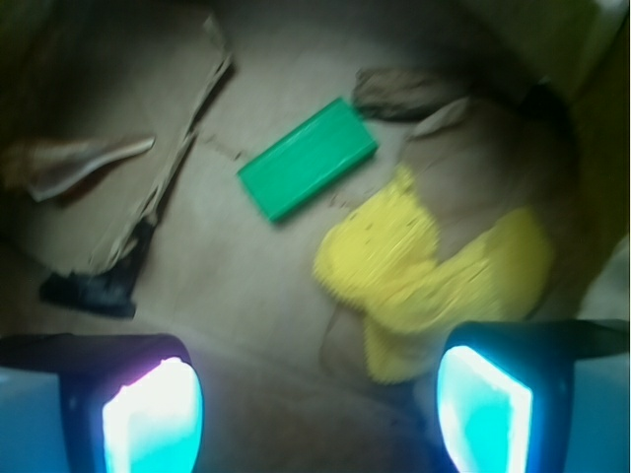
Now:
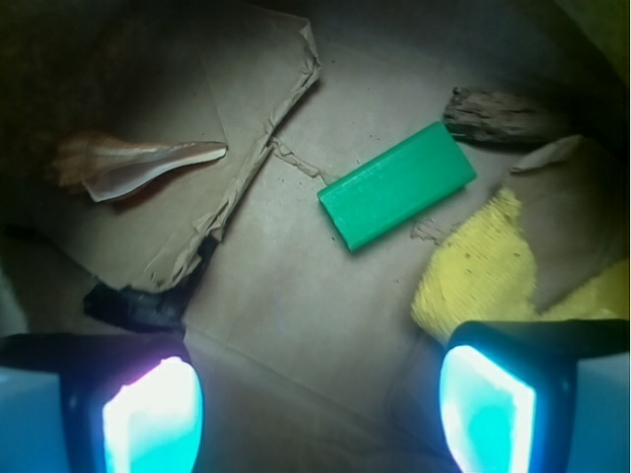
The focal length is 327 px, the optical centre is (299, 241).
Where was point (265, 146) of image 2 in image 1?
[188, 134]
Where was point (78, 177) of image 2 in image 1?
[19, 180]
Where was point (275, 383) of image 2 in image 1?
[220, 346]
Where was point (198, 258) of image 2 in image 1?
[134, 242]
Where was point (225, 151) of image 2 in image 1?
[153, 141]
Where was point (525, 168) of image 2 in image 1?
[419, 134]
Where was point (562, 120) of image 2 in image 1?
[457, 84]
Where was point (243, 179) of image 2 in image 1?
[170, 166]
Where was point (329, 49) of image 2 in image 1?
[240, 36]
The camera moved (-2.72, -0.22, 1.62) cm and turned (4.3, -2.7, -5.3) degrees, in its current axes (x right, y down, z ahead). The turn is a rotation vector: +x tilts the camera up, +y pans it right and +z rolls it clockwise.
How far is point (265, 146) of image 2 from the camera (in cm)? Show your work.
In image 1: (188, 134)
Lens distortion: small
Corrected for the turn = (188, 134) rotated by (-4.3, 2.7, 5.3) degrees = (216, 153)
Parallax in x = 216 - 265 = -49 px
Pixels from centre = 216 - 299 = -83 px
Depth = (focal length * move right - pixels from centre * move ahead) / parallax = (327 * (-2.72) - (-83) * 1.62) / (-49) = (-889.44 - (-134.46)) / (-49) = -754.98 / (-49) = 15.4 cm
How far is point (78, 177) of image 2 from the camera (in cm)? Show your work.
In image 1: (19, 180)
Lens distortion: too large to triangulate
Estimated depth ~ 13.6 cm
